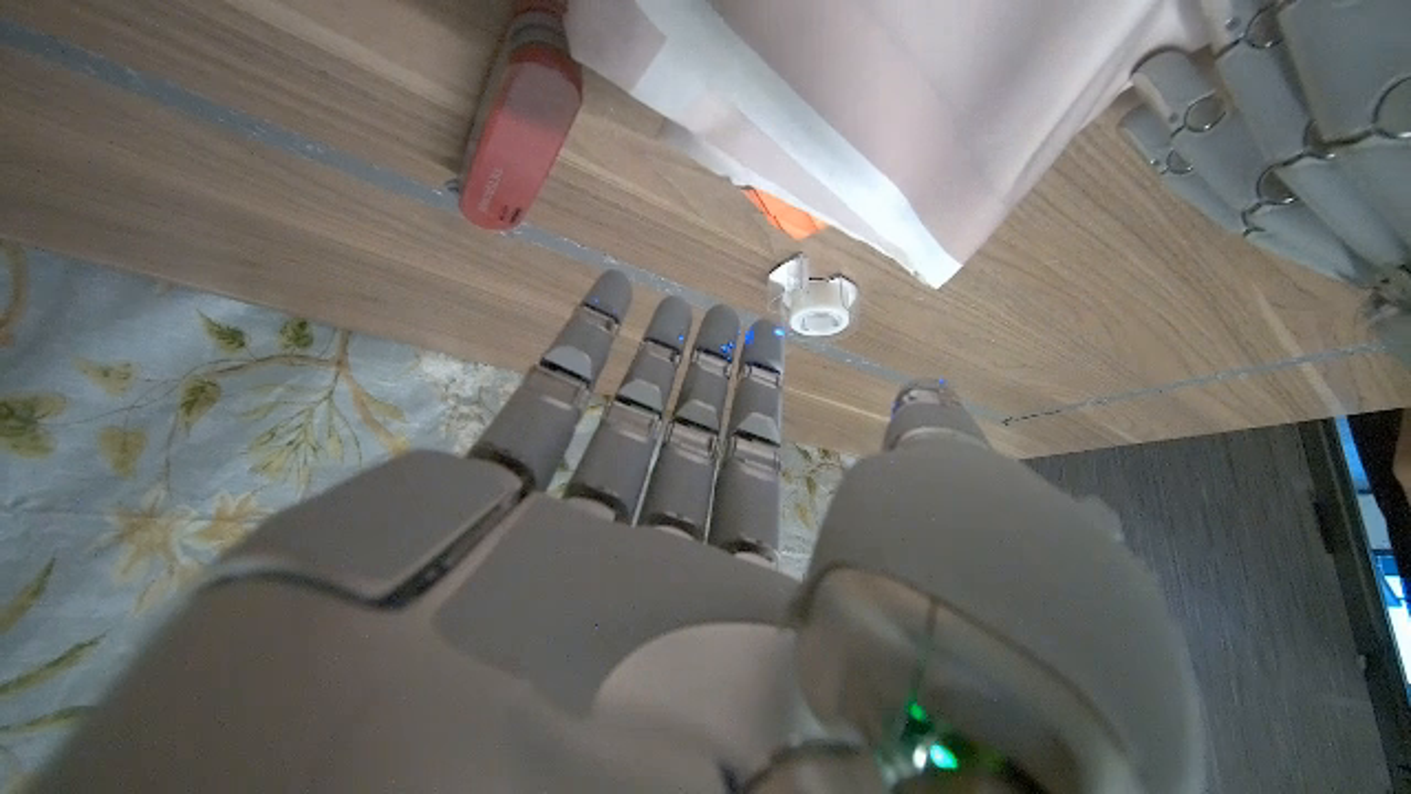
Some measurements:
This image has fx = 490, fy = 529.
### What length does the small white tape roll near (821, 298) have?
6 cm

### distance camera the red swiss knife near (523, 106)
19 cm

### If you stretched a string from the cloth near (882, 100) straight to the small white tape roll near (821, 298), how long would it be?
18 cm

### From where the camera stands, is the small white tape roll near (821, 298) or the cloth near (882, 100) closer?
The cloth

